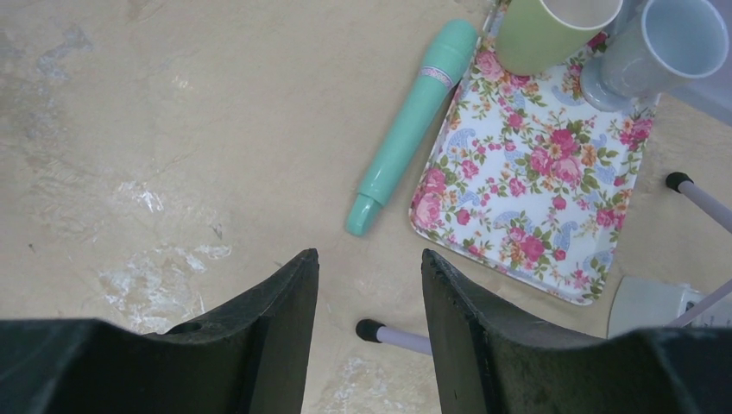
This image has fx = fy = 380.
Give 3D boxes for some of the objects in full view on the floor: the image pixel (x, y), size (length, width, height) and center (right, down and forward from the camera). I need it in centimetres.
- teal microphone: [444, 62]; [23.0, 3.9, 4.2]; [4.2, -7.6, 36.4] cm

